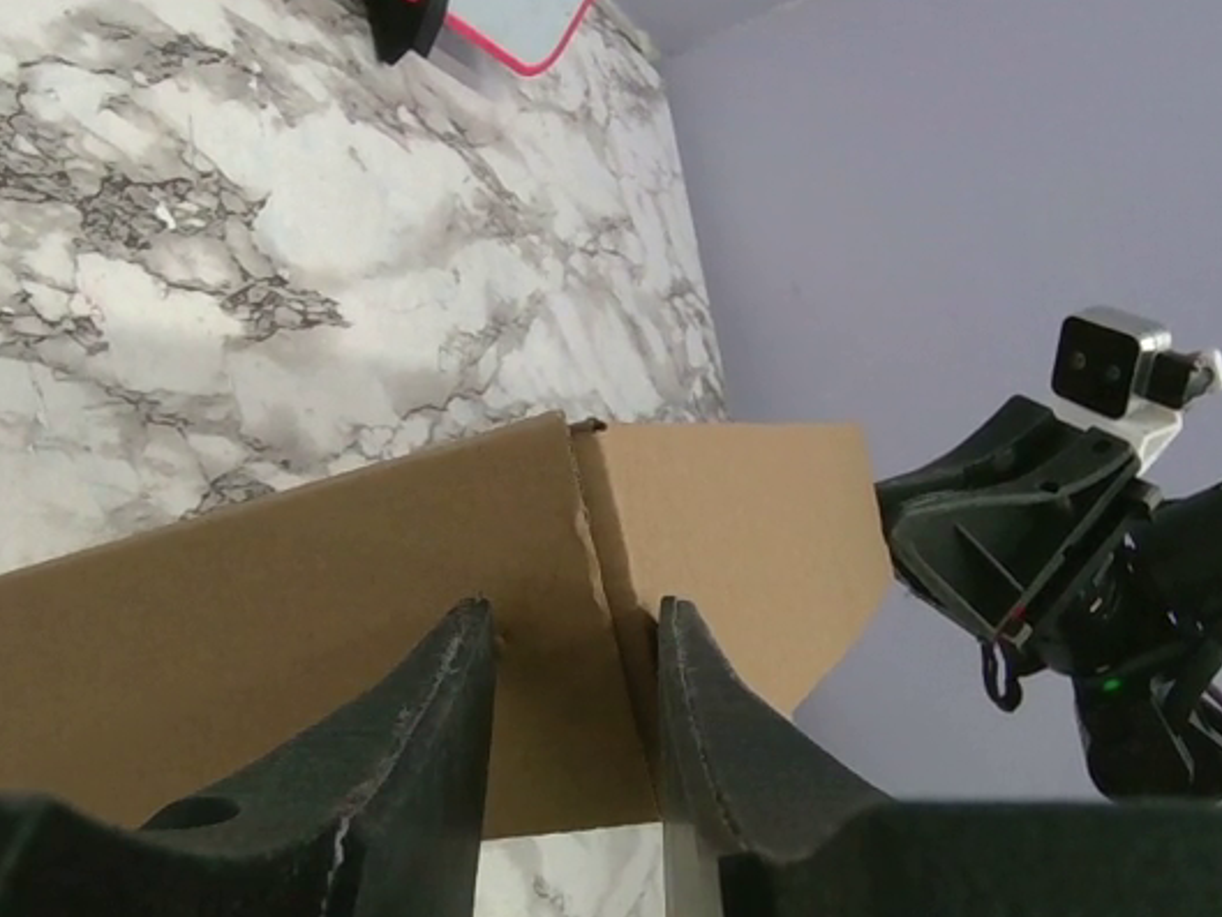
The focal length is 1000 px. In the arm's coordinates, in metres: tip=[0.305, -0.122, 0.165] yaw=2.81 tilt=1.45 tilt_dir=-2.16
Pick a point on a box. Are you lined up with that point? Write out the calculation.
Box: at (98, 677)
Going straight down, the gripper lands at: (288, 661)
Error right in the image ~ -0.004 m
Error up in the image ~ 0.001 m
Image right, in the arm's axes = (cos(yaw), sin(yaw)) = (cos(2.81), sin(2.81)) = (-0.946, 0.326)
Image up, in the arm's axes = (-sin(yaw), cos(yaw)) = (-0.326, -0.946)
Move = error right * image right + error up * image up = -0.004 * (-0.946, 0.326) + 0.001 * (-0.326, -0.946) = (0.003, -0.002) m
New position = tip + move = (0.305, -0.122) + (0.003, -0.002) = (0.308, -0.124) m
Length of the move = sqrt(0.003**2 + (-0.002)**2) = 0.004 m
Lined up (within 0.02 m)? 0.004 < 0.02, so yes
